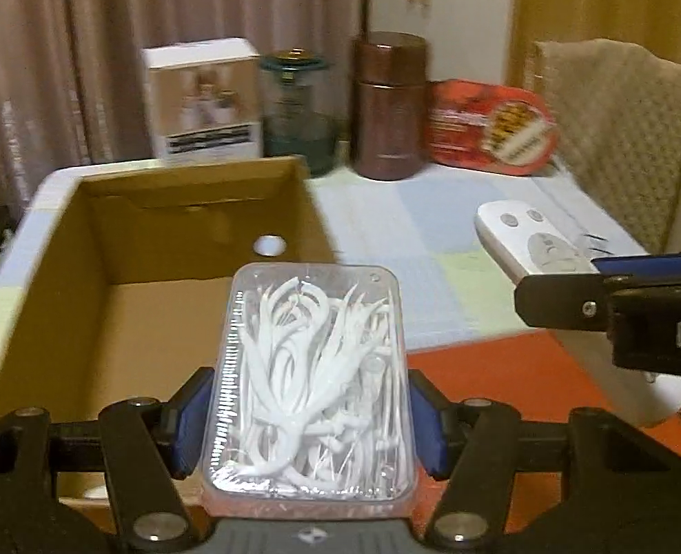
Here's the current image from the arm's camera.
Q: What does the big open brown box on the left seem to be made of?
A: Brown cardboard
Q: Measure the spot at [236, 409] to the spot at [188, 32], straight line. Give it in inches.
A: Straight line: 60.0 inches.
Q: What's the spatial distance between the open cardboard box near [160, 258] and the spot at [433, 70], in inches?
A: Roughly 32.6 inches in a straight line.
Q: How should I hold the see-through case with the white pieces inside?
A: Grip it gently by its sides so the thin case doesn't crack or pop open.
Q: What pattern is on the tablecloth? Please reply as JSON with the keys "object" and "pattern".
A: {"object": "tablecloth", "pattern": "large pastel checks"}
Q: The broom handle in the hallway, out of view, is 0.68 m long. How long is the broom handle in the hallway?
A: The broom handle in the hallway is 0.68 m long.
